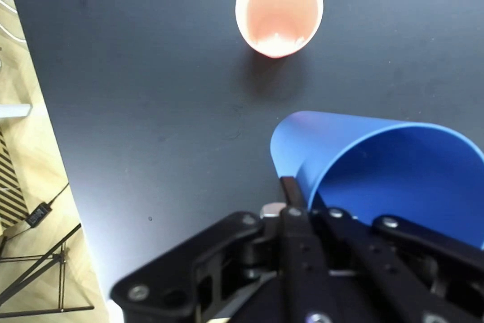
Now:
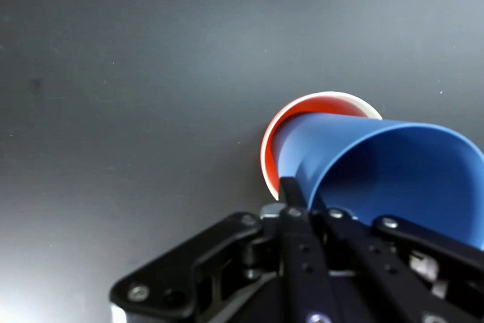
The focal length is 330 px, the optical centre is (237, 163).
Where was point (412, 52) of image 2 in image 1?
out of view
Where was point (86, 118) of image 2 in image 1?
[122, 29]
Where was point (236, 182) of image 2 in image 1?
[236, 75]
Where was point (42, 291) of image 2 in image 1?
[98, 163]
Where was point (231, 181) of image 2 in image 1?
[232, 74]
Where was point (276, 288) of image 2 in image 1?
on the gripper
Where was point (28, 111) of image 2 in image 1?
[79, 26]
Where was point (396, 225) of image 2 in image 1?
on the gripper
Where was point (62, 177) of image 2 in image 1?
[107, 77]
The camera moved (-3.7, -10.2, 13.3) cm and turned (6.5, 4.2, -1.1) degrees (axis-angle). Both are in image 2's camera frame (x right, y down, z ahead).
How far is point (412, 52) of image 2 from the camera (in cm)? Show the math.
In image 1: out of view, so can't triangulate
Estimated depth ~ 37.6 cm
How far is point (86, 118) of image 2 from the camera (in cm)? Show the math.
In image 1: (122, 29)
Lens distortion: small
Without the rotation = (122, 29) rotated by (-6.5, -4.2, 1.1) degrees = (101, 65)
Shift in y = 65 - 118 = -53 px
Pixels from centre = 65 - 163 = -98 px
Depth = (focal length * move down - pixels from centre * move ahead) / shift = (330 * (-10.2) - (-98) * 13.3) / (-53) = (-3366 - (-1303.4)) / (-53) = -2062.6 / (-53) = 38.9 cm
